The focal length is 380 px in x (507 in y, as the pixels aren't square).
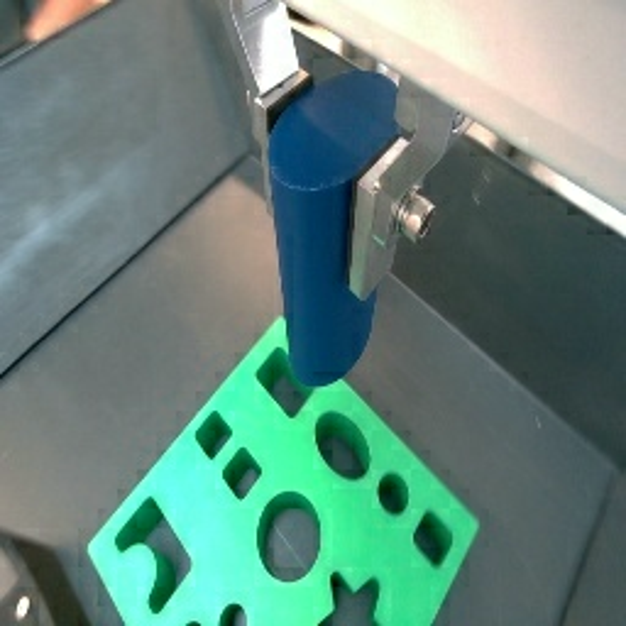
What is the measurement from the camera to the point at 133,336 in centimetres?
45.1

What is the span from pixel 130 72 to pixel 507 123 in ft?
1.565

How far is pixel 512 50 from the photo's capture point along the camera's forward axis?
6.3 cm

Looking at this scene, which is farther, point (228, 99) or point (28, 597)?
point (228, 99)

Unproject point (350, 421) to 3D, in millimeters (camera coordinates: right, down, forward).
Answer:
(41, 76, 353)

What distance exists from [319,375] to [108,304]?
38.6cm

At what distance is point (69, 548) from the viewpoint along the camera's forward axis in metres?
0.357

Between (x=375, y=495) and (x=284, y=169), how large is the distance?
265 millimetres

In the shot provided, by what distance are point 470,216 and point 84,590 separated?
443mm

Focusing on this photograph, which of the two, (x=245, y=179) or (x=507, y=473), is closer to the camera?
(x=507, y=473)

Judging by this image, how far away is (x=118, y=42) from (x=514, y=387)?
1.707ft

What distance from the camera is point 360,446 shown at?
360mm

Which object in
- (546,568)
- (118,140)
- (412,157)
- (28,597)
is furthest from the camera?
(118,140)

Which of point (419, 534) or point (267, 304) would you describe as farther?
point (267, 304)

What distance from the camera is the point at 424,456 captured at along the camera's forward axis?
38.4 centimetres

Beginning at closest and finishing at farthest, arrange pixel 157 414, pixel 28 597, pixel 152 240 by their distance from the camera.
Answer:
1. pixel 28 597
2. pixel 157 414
3. pixel 152 240

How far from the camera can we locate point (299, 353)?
165mm

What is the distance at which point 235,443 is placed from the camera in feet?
1.130

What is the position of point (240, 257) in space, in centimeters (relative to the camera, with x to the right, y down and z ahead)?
(-8.4, -5.3, 49.5)

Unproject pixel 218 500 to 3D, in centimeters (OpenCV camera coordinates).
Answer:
(-7.4, 12.0, 32.4)

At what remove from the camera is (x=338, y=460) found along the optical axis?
376mm

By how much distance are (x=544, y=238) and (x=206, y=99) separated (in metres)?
0.425

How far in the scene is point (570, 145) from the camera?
63mm
